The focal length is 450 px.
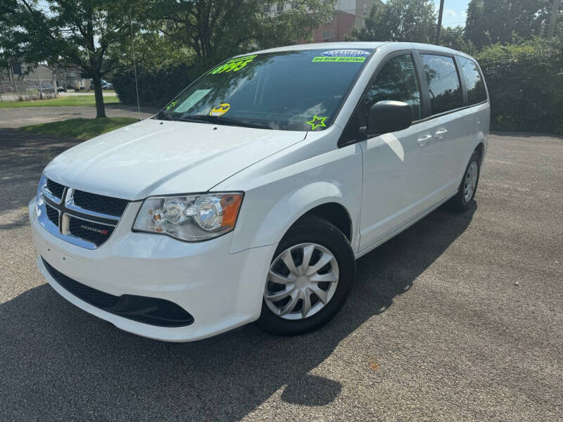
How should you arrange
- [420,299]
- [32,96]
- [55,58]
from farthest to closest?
[32,96] → [55,58] → [420,299]

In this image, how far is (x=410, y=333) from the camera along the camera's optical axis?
2.97 meters

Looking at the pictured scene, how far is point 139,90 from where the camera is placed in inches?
1137

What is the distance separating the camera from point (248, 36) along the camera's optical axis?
11.9 meters

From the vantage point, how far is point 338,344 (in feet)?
9.27

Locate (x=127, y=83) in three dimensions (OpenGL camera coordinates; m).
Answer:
(-10.32, 8.58, -30.08)

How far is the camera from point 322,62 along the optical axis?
3.51m

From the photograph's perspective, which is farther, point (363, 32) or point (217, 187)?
point (363, 32)

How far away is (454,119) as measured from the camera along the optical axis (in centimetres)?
451

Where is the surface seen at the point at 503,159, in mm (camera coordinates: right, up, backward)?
(4763, 1110, -9609)

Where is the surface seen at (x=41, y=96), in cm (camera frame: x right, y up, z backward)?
(-2019, 960, -3762)

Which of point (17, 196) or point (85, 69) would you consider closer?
point (17, 196)

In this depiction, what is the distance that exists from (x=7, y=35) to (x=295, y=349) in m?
13.7

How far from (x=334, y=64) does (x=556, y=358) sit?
2484 mm

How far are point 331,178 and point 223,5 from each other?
33.4ft

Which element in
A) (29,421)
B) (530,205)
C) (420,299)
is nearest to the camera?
(29,421)

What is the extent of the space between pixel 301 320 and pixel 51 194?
1760mm

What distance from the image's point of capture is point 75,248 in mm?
2475

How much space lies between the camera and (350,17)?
48.9 meters

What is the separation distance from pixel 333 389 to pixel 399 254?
2113mm

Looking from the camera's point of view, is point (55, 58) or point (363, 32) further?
point (363, 32)

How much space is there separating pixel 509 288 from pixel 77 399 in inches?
127

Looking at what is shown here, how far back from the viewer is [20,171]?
26.4ft
